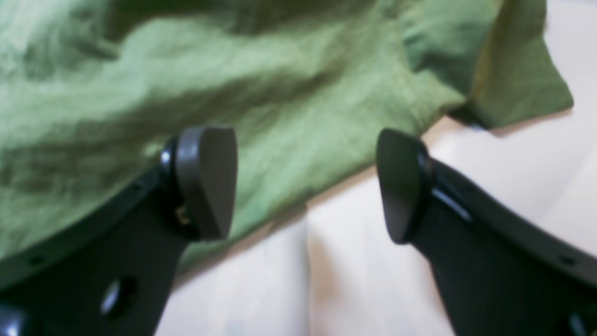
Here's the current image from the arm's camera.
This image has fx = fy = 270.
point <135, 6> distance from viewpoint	17.0 cm
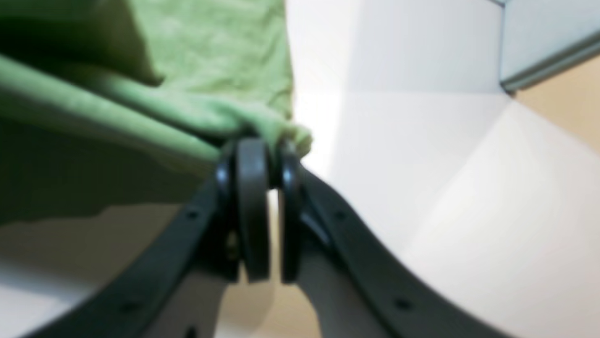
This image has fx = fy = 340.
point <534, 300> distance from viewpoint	32.3 cm
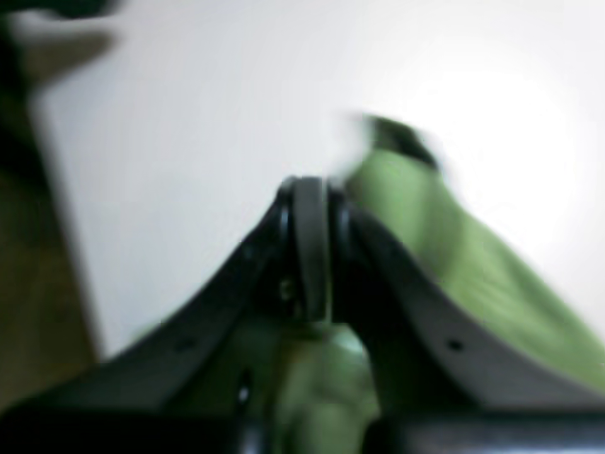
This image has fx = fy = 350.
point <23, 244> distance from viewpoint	104.2 cm
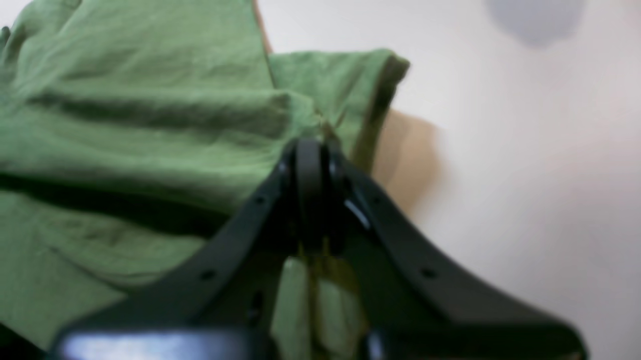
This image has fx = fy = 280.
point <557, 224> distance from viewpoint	15.4 cm
